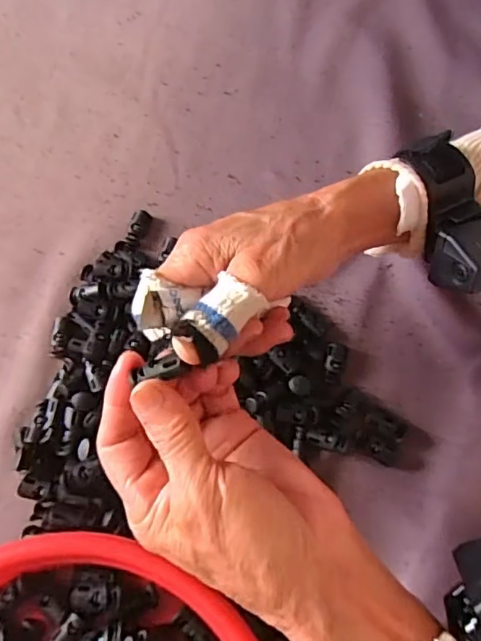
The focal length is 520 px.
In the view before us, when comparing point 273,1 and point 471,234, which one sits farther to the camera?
point 273,1

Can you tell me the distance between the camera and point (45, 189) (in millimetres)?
403

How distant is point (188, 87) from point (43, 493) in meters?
0.316

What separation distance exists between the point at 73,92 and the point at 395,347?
1.095 feet

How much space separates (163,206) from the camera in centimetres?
39.8

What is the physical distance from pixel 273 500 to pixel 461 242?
0.513 feet

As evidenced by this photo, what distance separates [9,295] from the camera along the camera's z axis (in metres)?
0.388

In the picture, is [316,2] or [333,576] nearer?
[333,576]

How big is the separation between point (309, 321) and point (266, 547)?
0.558ft

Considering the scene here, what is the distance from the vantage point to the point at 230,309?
243mm

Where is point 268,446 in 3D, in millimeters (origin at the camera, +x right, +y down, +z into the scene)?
(14, 56, 274)

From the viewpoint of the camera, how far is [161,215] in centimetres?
39.6

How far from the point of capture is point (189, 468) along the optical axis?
233 mm

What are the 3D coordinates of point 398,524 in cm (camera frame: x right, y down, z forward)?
(9.9, 11.9, 35.8)

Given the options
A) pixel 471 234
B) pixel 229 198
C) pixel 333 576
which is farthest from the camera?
pixel 229 198

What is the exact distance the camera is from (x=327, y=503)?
0.254 meters

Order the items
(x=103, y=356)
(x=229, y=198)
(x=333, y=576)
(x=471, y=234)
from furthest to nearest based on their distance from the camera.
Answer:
(x=229, y=198) > (x=103, y=356) > (x=471, y=234) > (x=333, y=576)

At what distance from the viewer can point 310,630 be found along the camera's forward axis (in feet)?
0.776

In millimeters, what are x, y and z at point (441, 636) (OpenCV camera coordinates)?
(84, 124, 250)

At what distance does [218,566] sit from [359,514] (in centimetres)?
15.5

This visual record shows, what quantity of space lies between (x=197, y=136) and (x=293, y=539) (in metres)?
0.299

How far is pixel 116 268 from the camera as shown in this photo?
37.3 cm

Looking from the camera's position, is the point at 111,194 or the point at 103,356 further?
the point at 111,194
